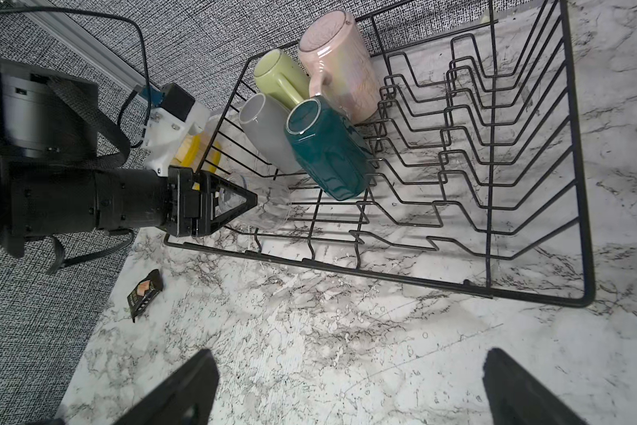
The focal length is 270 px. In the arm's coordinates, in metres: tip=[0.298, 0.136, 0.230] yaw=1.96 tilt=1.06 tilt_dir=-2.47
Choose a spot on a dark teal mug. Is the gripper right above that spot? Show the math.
Dark teal mug: at (331, 151)
Going straight down, the gripper lands at: (451, 379)
Error right in the picture: about -0.068 m
Error up in the picture: about 0.197 m
Picture right, in the arm's axes = (cos(yaw), sin(yaw)) = (cos(1.96), sin(1.96)) = (-0.379, 0.925)
Picture up, in the arm's axes = (-sin(yaw), cos(yaw)) = (-0.925, -0.379)
Move = error right * picture right + error up * picture up = -0.068 * (-0.379, 0.925) + 0.197 * (-0.925, -0.379) = (-0.156, -0.138) m
Target = tip + move = (0.298, 0.136) + (-0.156, -0.138) = (0.142, -0.002) m
Distance to move = sqrt((-0.156)^2 + (-0.138)^2) = 0.208 m
Lined up (within 0.02 m)? 0.208 >= 0.02, so no
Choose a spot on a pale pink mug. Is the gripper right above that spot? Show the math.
Pale pink mug: at (333, 56)
Going straight down, the gripper lands at: (451, 379)
Error right in the picture: about -0.057 m
Error up in the picture: about 0.313 m
Picture right, in the arm's axes = (cos(yaw), sin(yaw)) = (cos(1.96), sin(1.96)) = (-0.379, 0.925)
Picture up, in the arm's axes = (-sin(yaw), cos(yaw)) = (-0.925, -0.379)
Move = error right * picture right + error up * picture up = -0.057 * (-0.379, 0.925) + 0.313 * (-0.925, -0.379) = (-0.268, -0.171) m
Target = tip + move = (0.298, 0.136) + (-0.268, -0.171) = (0.030, -0.035) m
Distance to move = sqrt((-0.268)^2 + (-0.171)^2) = 0.318 m
Lined up (within 0.02 m)? 0.318 >= 0.02, so no
